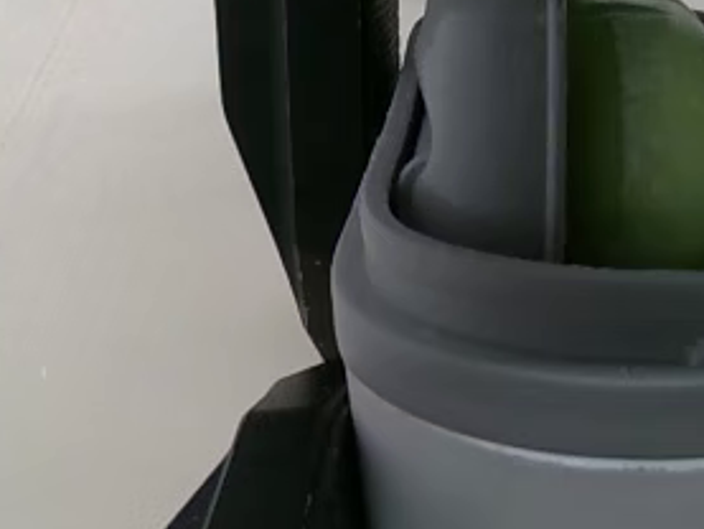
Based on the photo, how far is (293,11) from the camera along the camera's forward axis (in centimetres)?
10.2

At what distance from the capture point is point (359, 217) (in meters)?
0.077

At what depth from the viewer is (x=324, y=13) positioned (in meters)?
0.102

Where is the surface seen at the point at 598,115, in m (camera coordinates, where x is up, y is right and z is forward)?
(0.011, 0.018, 0.072)

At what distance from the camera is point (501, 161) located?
0.235 feet

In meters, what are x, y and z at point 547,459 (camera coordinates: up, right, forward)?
(-0.013, 0.013, 0.064)

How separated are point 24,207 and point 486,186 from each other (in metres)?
0.213

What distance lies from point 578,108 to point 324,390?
0.031 m

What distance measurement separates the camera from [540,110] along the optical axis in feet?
0.233

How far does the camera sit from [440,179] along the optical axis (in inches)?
2.93

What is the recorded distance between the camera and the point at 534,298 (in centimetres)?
6.2

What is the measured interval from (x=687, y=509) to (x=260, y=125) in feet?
0.203

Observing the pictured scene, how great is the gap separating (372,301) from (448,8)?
25 millimetres

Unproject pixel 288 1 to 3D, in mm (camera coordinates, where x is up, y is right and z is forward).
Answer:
(26, -6, 102)

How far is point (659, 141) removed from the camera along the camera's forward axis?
0.231 ft

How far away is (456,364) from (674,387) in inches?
0.56

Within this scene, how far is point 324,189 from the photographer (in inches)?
4.24

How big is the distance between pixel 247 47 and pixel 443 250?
0.159 feet
